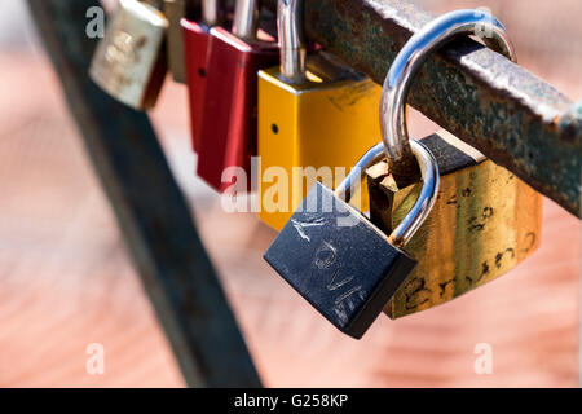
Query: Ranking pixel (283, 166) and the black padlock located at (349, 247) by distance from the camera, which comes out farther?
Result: Pixel (283, 166) lies farther out.
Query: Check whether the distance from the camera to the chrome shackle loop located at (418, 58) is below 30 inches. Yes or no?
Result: Yes.
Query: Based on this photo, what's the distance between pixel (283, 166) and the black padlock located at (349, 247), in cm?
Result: Looks like 6.8 centimetres.
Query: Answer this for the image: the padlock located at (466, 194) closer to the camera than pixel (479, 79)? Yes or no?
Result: No.
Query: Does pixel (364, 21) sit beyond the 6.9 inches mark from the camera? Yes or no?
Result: Yes.
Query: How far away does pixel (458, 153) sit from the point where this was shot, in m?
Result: Looks like 0.395 metres.
